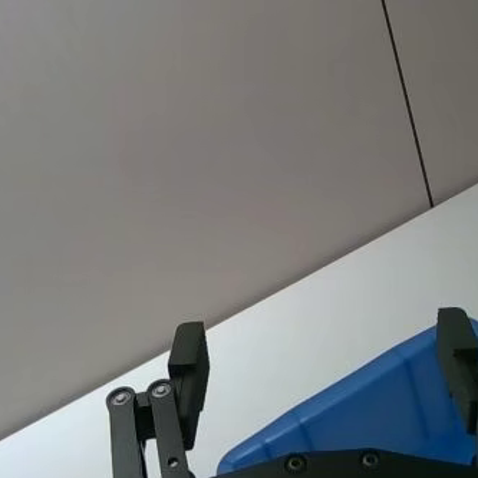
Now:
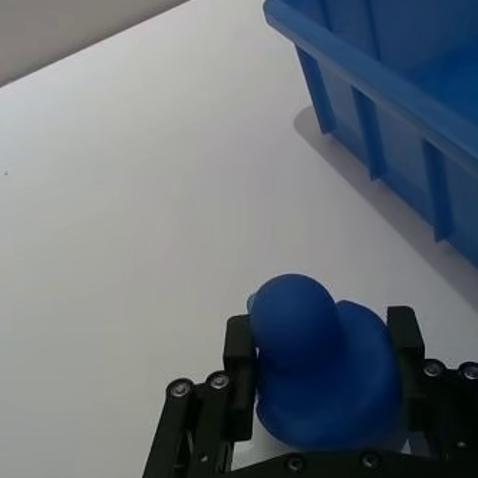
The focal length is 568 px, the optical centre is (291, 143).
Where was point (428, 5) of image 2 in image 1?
[365, 438]
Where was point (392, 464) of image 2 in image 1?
on the gripper
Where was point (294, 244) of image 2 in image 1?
out of view
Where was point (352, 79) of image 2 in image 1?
out of view
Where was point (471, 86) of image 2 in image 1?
out of view
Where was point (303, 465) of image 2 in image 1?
on the gripper
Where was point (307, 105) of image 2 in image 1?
out of view
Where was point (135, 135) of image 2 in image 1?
out of view
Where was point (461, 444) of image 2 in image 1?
on the gripper
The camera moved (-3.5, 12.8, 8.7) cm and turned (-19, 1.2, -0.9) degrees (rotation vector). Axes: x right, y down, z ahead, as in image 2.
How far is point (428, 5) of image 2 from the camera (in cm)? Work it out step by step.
Match in image 1: (365, 438)
Lens distortion: small
Corrected for the turn = (365, 438) rotated by (19, -1.2, 0.9) degrees = (343, 228)
Parallax in y = 228 − 5 = 223 px
Pixels from centre = 228 − 143 = 85 px
Depth = (focal length × move down − pixels from centre × move ahead) ÷ parallax = (568 × 12.8 − 85 × 8.7) ÷ 223 = (7270.4 − 739.5) ÷ 223 = 6530.9 ÷ 223 = 29.3 cm
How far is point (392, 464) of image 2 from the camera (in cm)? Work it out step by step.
Match in image 1: it moves with the camera, so can't triangulate
Depth by eye ≈ 11.3 cm
